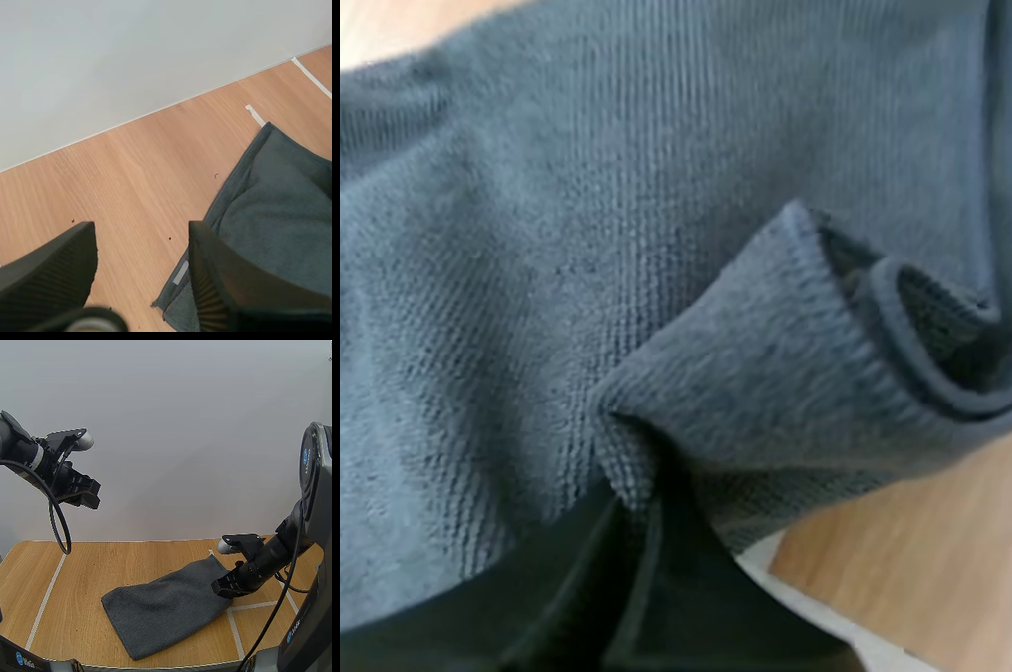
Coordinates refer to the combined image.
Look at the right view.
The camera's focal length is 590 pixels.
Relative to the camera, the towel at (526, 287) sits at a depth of 6.4 inches.
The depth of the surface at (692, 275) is 5.8 inches.
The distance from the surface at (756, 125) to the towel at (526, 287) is 2.9 inches.
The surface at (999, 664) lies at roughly 4.9 inches from the camera.
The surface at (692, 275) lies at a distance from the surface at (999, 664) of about 4.4 inches.
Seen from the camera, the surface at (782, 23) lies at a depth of 6.0 inches.
